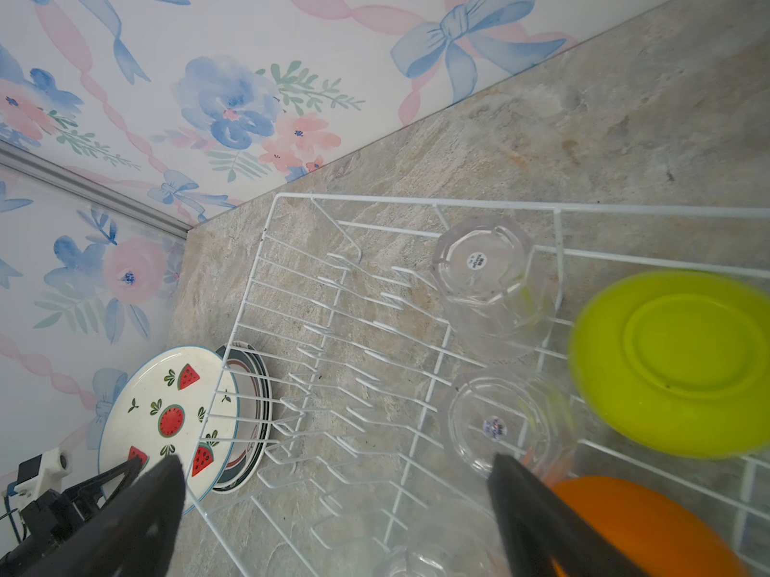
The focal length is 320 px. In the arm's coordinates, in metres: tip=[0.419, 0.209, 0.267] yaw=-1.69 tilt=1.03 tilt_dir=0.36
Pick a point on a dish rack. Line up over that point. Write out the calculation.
Dish rack: pixel (340, 319)
Where the gripper would land: (472, 450)
Error right in the image ≈ -0.177 m
Error up in the image ≈ 0.140 m
Image right, in the arm's axes = (cos(yaw), sin(yaw)) = (cos(-1.69), sin(-1.69)) = (-0.119, -0.993)
Image up, in the arm's axes = (-sin(yaw), cos(yaw)) = (0.993, -0.119)
Move = error right · image right + error up · image up = -0.177 · (-0.119, -0.993) + 0.140 · (0.993, -0.119) = (0.160, 0.159) m
Target = tip + move = (0.419, 0.209) + (0.160, 0.159) = (0.579, 0.368) m
Distance to move = √(0.160² + 0.159²) = 0.226 m
Lined up to begin with (within 0.02 m)? 0.226 ≥ 0.02, so no
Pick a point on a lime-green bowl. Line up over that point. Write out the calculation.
Lime-green bowl: pixel (694, 367)
Where the gripper would land: (472, 450)
Error right in the image ≈ 0.112 m
Error up in the image ≈ 0.039 m
Image right, in the arm's axes = (cos(yaw), sin(yaw)) = (cos(-1.69), sin(-1.69)) = (-0.119, -0.993)
Image up, in the arm's axes = (-sin(yaw), cos(yaw)) = (0.993, -0.119)
Move = error right · image right + error up · image up = 0.112 · (-0.119, -0.993) + 0.039 · (0.993, -0.119) = (0.025, -0.116) m
Target = tip + move = (0.419, 0.209) + (0.025, -0.116) = (0.444, 0.093) m
Distance to move = √(0.025² + (-0.116)²) = 0.119 m
Lined up to begin with (within 0.02 m)? 0.119 ≥ 0.02, so no
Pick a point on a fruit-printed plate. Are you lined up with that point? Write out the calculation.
Fruit-printed plate: pixel (158, 415)
Where the gripper would land: (472, 450)
Error right in the image ≈ -0.416 m
Error up in the image ≈ 0.033 m
Image right, in the arm's axes = (cos(yaw), sin(yaw)) = (cos(-1.69), sin(-1.69)) = (-0.119, -0.993)
Image up, in the arm's axes = (-sin(yaw), cos(yaw)) = (0.993, -0.119)
Move = error right · image right + error up · image up = -0.416 · (-0.119, -0.993) + 0.033 · (0.993, -0.119) = (0.082, 0.409) m
Target = tip + move = (0.419, 0.209) + (0.082, 0.409) = (0.501, 0.618) m
Distance to move = √(0.082² + 0.409²) = 0.417 m
Lined up (within 0.02 m)? 0.417 ≥ 0.02, so no
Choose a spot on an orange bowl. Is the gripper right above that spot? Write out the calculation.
Orange bowl: pixel (652, 530)
Where the gripper would land: (472, 450)
Error right in the image ≈ 0.076 m
Error up in the image ≈ -0.034 m
Image right, in the arm's axes = (cos(yaw), sin(yaw)) = (cos(-1.69), sin(-1.69)) = (-0.119, -0.993)
Image up, in the arm's axes = (-sin(yaw), cos(yaw)) = (0.993, -0.119)
Move = error right · image right + error up · image up = 0.076 · (-0.119, -0.993) + (-0.034) · (0.993, -0.119) = (-0.043, -0.071) m
Target = tip + move = (0.419, 0.209) + (-0.043, -0.071) = (0.376, 0.138) m
Distance to move = √((-0.043)² + (-0.071)²) = 0.083 m
Lined up (within 0.02 m)? 0.083 ≥ 0.02, so no
